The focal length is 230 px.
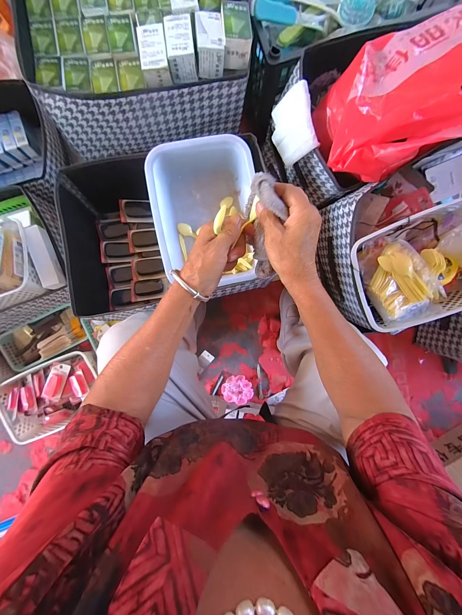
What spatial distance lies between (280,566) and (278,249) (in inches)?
10.26

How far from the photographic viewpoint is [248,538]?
0.567 ft

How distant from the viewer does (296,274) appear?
263mm

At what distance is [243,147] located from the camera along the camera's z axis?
0.459 metres

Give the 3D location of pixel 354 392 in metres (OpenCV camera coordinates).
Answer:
(0.148, 0.102, 0.279)

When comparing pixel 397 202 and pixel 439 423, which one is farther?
pixel 439 423

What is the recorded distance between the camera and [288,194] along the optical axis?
0.843 ft

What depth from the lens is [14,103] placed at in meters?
0.670

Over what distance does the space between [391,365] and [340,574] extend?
808 millimetres

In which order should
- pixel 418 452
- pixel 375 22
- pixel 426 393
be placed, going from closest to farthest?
pixel 418 452
pixel 375 22
pixel 426 393

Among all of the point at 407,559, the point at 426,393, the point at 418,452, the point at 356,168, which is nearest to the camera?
the point at 407,559

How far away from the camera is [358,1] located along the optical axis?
0.559 metres

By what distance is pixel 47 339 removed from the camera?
71.9 cm

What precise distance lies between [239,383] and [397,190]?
65.6 centimetres

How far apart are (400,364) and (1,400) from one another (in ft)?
4.123

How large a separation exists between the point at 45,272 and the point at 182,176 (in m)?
0.397

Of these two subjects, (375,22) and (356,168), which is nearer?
(356,168)

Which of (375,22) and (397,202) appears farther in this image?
(375,22)

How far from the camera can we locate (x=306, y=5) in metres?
0.598

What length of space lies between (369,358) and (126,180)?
79.6 cm

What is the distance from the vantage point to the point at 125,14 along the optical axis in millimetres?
477

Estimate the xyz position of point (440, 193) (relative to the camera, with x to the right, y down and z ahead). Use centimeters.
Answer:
(47.1, -25.6, 52.1)

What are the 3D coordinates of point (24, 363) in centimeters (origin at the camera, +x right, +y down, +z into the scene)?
(-66.3, 18.1, 74.2)
